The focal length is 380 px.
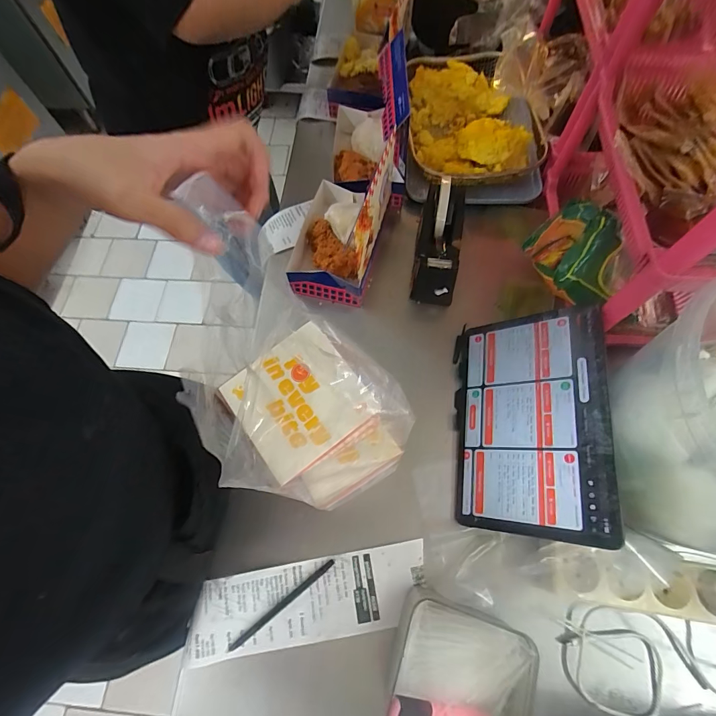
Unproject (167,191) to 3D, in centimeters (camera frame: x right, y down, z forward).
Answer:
(-11.2, -9.8, 22.1)

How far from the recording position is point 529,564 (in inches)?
15.66

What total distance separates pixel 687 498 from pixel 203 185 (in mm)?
482

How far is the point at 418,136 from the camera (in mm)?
608

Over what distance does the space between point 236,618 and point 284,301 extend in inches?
17.60

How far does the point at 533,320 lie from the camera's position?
463 millimetres

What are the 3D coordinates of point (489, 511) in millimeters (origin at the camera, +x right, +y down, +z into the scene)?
(146, 170, 415)

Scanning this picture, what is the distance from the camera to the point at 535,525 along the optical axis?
38.2 cm

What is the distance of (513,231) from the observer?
0.603 m

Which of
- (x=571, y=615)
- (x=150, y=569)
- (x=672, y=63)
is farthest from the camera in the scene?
(x=672, y=63)

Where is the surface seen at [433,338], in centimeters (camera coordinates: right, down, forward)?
(12.8, -3.3, 63.9)

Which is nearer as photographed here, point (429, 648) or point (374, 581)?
point (429, 648)

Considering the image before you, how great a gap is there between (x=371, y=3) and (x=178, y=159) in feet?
2.384

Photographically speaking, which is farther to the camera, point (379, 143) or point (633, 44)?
point (379, 143)

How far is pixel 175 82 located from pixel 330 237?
12.61 inches

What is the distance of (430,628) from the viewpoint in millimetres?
372

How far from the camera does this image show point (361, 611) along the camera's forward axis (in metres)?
0.408

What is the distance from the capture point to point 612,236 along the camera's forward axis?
0.455m

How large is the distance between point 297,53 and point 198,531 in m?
2.089

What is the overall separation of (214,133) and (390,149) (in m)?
0.286

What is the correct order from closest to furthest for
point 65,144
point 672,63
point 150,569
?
point 65,144
point 150,569
point 672,63

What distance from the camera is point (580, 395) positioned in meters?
0.396

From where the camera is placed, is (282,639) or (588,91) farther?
(588,91)
